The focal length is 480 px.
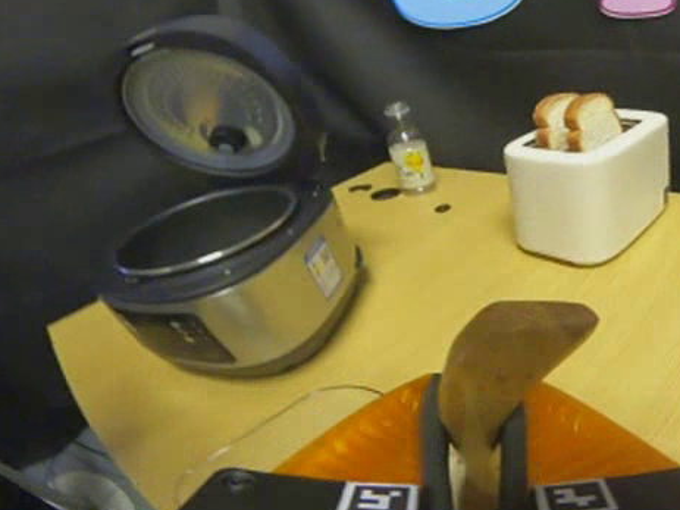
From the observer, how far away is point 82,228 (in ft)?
4.214

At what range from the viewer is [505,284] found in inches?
20.51

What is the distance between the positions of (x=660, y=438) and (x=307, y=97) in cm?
48.2

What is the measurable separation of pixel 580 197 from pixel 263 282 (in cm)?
33.4

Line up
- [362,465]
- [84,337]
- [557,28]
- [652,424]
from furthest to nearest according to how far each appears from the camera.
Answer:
[84,337]
[557,28]
[652,424]
[362,465]

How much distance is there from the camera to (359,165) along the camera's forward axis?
3.566 ft

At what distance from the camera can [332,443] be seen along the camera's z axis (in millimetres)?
106

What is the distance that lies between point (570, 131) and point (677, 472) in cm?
45.3

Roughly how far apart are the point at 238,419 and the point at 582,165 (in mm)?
468

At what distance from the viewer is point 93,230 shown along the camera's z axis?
1311mm

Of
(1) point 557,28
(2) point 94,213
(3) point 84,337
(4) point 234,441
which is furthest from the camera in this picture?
(2) point 94,213

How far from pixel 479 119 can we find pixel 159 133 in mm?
594

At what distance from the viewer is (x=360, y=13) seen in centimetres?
86.0

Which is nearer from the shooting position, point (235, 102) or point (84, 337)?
point (235, 102)

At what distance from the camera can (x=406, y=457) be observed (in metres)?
0.098

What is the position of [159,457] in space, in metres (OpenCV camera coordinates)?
(-0.209, 0.246, 0.438)

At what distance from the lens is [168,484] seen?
39.9 cm

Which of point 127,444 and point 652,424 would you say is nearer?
point 652,424

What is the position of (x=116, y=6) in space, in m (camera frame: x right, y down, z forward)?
(-0.683, -0.724, 1.031)

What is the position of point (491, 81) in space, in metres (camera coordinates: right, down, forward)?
(0.267, -0.361, 0.763)

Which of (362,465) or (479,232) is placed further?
(479,232)

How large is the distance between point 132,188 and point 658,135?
4.663ft

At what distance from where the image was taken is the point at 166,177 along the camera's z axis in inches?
56.43
